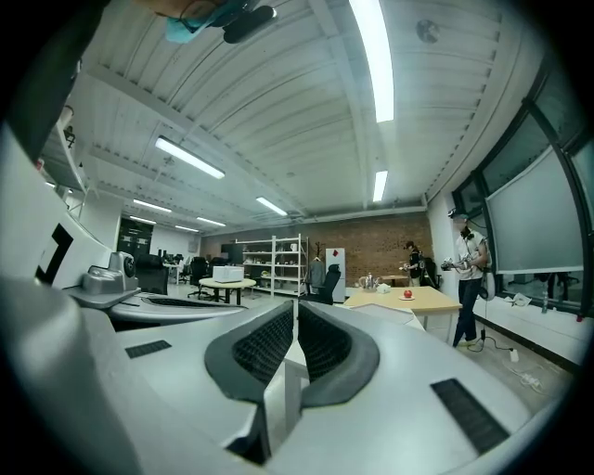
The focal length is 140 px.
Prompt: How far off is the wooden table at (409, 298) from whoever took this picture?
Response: 106.1 centimetres

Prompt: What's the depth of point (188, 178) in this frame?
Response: 261.9 centimetres

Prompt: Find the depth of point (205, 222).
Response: 538.9 centimetres

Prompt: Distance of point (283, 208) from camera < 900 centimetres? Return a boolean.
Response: true

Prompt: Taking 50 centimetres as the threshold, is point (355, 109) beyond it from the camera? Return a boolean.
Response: true

